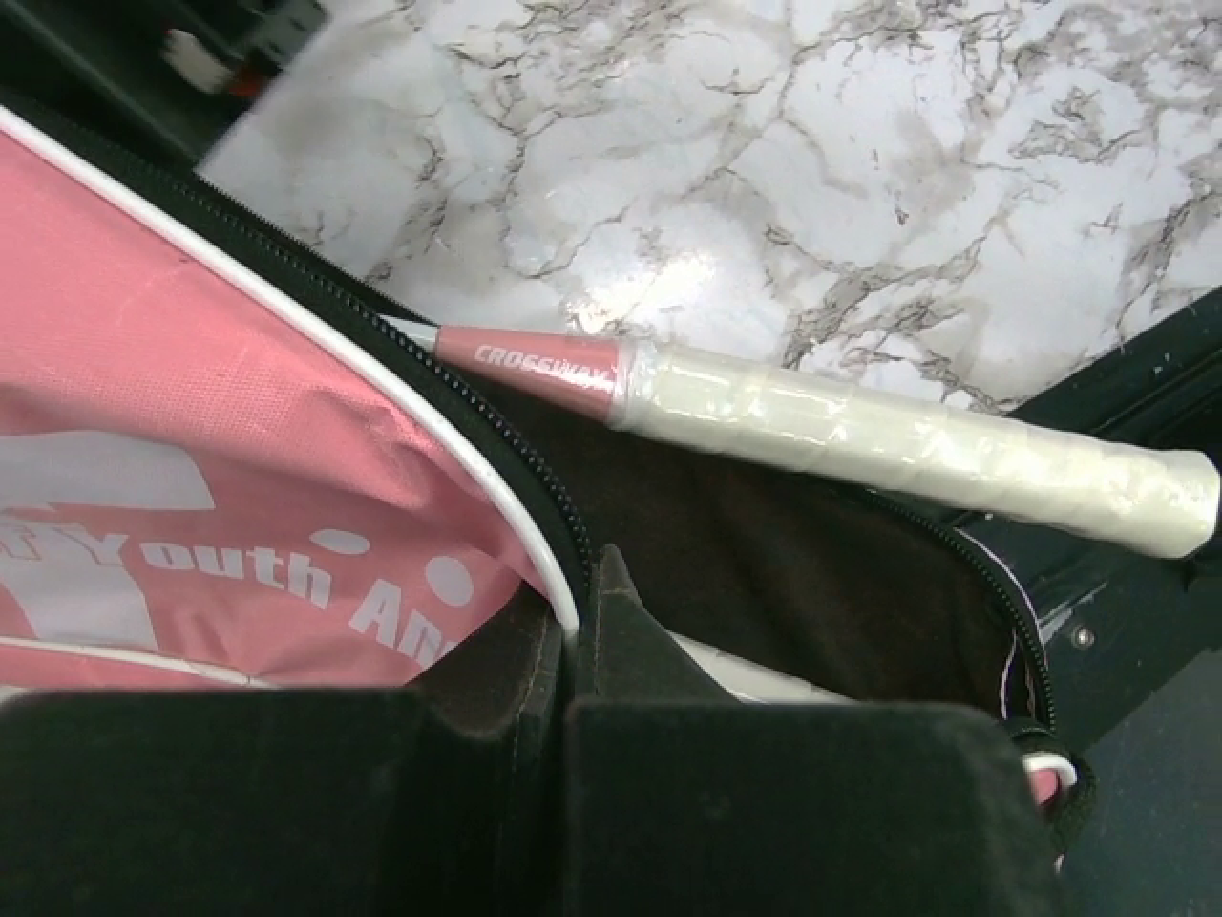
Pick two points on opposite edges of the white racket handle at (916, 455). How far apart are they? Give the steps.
True size ~ 2.2 cm
Endpoints: (909, 494), (927, 404)
Size in pixels = sqrt((927 - 909)**2 + (494 - 404)**2) = 92 px
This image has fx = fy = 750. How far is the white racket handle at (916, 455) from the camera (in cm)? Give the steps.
Distance = focal length * true size / size in pixels = 750 * 2.2 / 92 = 17.9 cm
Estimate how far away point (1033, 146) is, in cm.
38.4
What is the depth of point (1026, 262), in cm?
37.5
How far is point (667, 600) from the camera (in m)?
0.267
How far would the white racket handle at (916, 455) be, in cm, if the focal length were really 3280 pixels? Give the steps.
Distance = focal length * true size / size in pixels = 3280 * 2.2 / 92 = 78.4 cm
